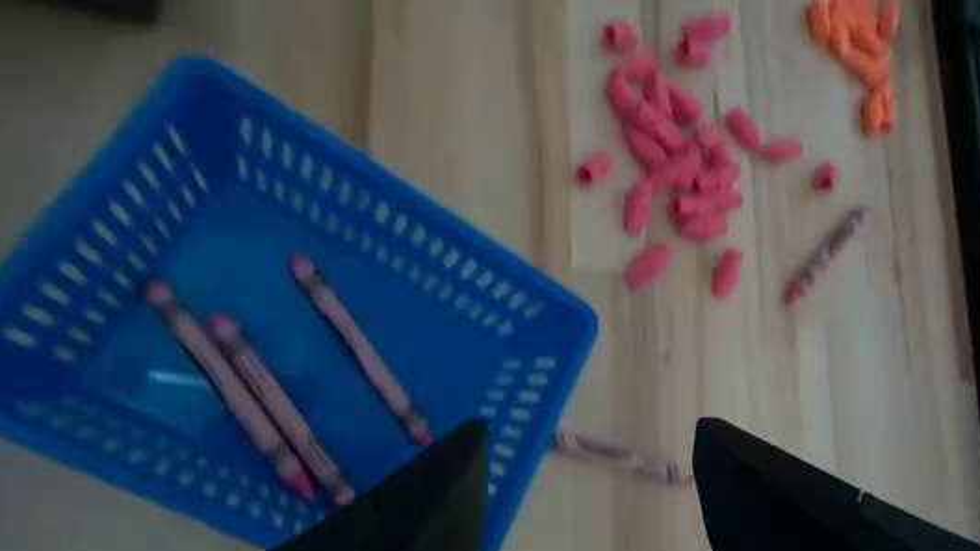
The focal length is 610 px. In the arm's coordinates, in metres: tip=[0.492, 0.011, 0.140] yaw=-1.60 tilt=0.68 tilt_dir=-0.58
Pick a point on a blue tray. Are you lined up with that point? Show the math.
Blue tray: pixel (221, 186)
Where the gripper would land, going straight down: (423, 452)
Error right in the picture ≈ -0.080 m
Error up in the picture ≈ 0.094 m
Picture right, in the arm's axes = (cos(yaw), sin(yaw)) = (cos(-1.60), sin(-1.60)) = (-0.029, -1.000)
Picture up, in the arm's axes = (-sin(yaw), cos(yaw)) = (1.000, -0.029)
Move = error right × picture right + error up × picture up = -0.080 × (-0.029, -1.000) + 0.094 × (1.000, -0.029) = (0.096, 0.077) m
Target = tip + move = (0.492, 0.011) + (0.096, 0.077) = (0.588, 0.088) m
Distance to move = √(0.096² + 0.077²) = 0.123 m
Lined up (within 0.02 m)? 0.123 ≥ 0.02, so no
